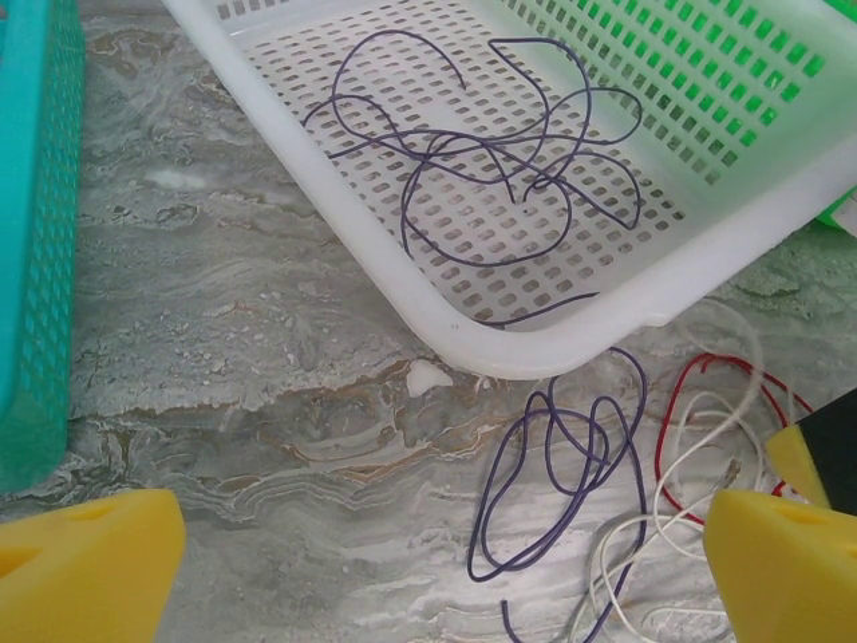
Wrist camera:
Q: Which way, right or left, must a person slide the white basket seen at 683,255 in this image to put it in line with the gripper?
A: left
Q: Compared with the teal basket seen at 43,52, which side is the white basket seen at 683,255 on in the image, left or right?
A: right
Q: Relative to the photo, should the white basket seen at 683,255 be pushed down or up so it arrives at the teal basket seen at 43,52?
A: up
